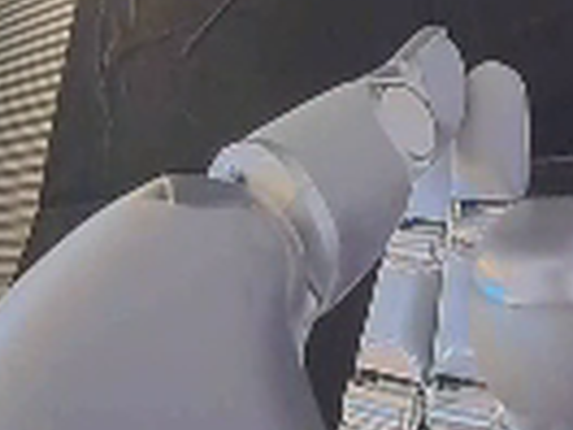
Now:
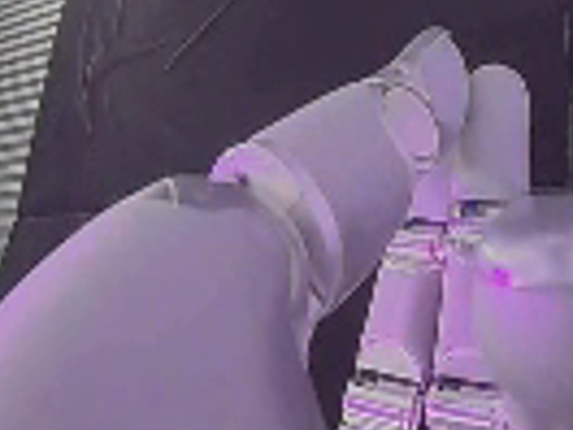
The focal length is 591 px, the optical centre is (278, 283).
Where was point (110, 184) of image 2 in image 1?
[124, 176]
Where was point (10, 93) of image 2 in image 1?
[29, 84]
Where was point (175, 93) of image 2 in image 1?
[193, 77]
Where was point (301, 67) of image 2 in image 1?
[319, 46]
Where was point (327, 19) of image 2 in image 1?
out of view
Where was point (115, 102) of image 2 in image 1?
[133, 88]
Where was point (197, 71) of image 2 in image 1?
[215, 54]
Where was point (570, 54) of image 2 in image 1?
out of view
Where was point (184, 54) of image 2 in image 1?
[201, 37]
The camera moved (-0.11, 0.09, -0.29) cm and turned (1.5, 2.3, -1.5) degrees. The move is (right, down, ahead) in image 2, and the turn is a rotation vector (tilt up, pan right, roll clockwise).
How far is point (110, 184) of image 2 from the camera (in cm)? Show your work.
In image 1: (124, 176)
Lens distortion: too large to triangulate
Depth by eye ~ 97.2 cm
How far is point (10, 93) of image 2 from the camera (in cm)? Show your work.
In image 1: (29, 84)
Lens distortion: too large to triangulate
Depth by eye ~ 119.4 cm
